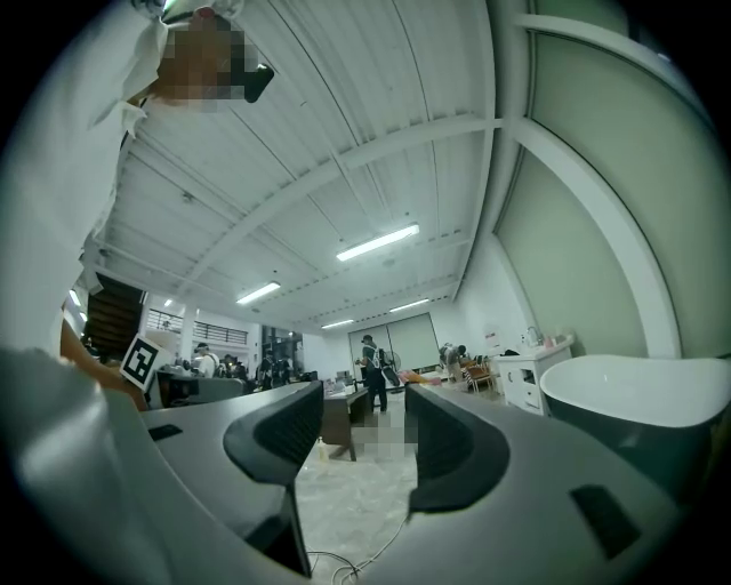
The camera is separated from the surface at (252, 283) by three hundred twenty-one centimetres.
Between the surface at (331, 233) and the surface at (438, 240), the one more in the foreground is the surface at (331, 233).
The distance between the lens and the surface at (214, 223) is one hundred seventy-six centimetres.
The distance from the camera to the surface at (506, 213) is one hundred eighty-seven centimetres.
